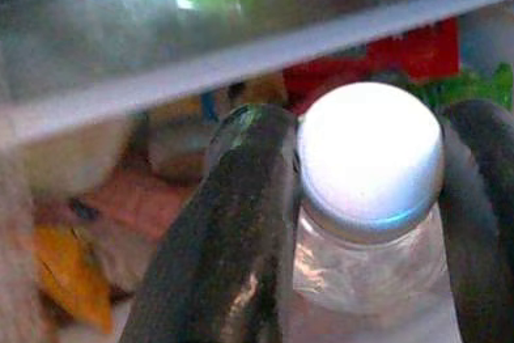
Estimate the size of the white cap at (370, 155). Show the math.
Real span: about 2.8 cm
Edge pixels: (367, 82), (375, 242)
Span in pixels = sqrt((375 - 367)^2 + (242 - 82)^2) = 160 px
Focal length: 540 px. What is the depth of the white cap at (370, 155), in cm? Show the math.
Distance = focal length * real span / span in pixels = 540 * 2.8 / 160 = 9.4 cm
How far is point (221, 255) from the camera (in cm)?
6.1
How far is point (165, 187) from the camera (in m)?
0.482
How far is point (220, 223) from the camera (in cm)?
6.5
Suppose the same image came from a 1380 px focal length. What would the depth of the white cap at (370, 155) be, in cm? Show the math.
Distance = focal length * real span / span in pixels = 1380 * 2.8 / 160 = 24.1 cm
